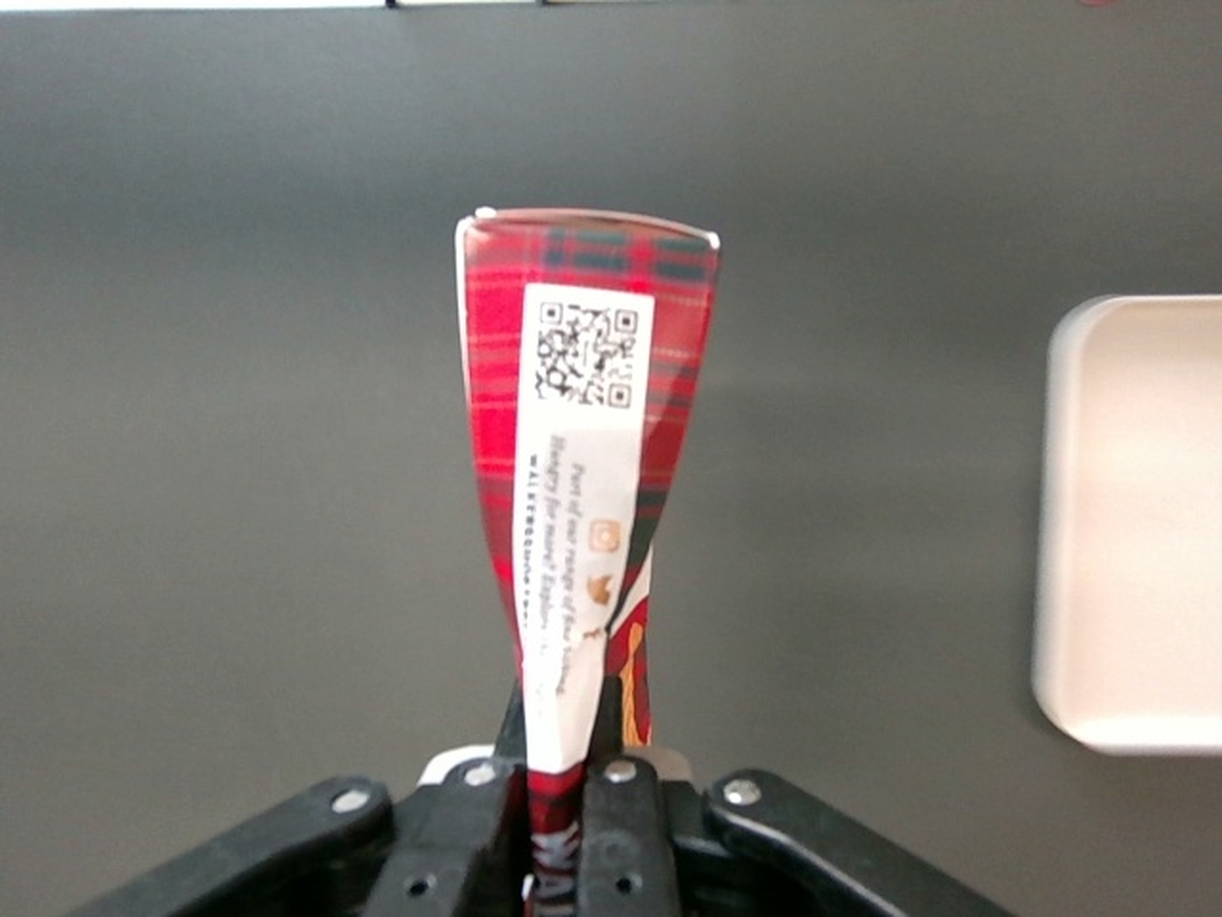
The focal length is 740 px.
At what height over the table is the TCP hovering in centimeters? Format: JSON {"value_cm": 28.6}
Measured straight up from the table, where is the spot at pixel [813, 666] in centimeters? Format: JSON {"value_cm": 0.0}
